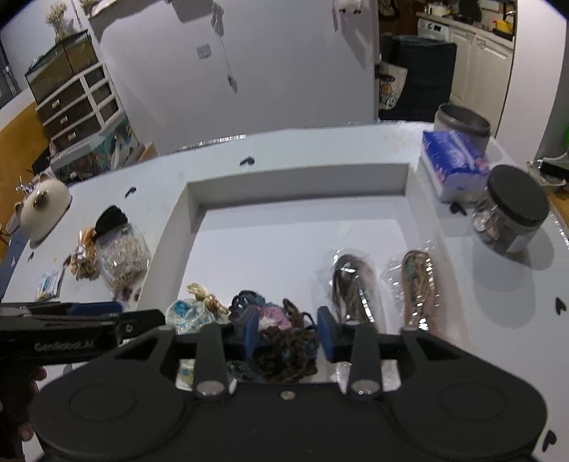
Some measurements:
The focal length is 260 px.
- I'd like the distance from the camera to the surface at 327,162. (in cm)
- 42.7 cm.
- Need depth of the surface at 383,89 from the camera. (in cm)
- 100.2 cm.
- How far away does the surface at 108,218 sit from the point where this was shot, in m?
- 0.374 m.
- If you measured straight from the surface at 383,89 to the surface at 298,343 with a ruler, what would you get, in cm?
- 120.6 cm.
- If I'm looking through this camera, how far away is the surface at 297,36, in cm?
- 79.0 cm.
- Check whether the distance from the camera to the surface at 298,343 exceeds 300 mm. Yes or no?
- No.
